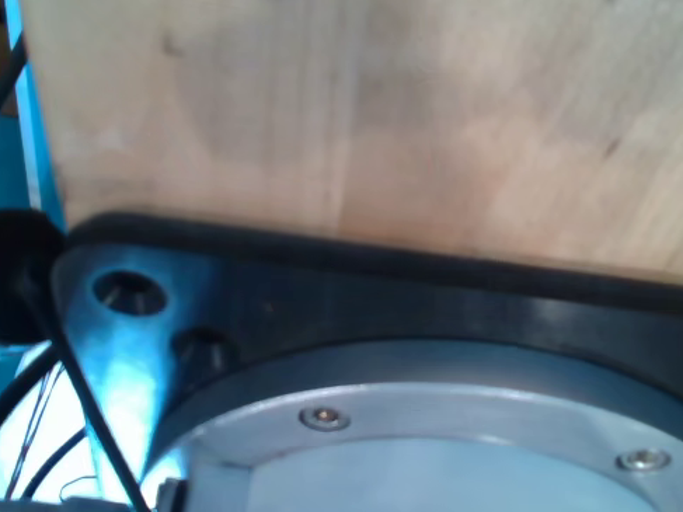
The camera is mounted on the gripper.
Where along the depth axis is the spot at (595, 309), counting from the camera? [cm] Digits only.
13.3
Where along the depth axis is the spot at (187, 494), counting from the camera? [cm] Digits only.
15.0
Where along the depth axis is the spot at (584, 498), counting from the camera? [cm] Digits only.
14.0
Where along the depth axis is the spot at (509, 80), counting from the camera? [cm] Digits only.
10.9
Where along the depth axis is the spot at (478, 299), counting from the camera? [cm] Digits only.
13.3
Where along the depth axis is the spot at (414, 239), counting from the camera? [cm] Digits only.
13.3
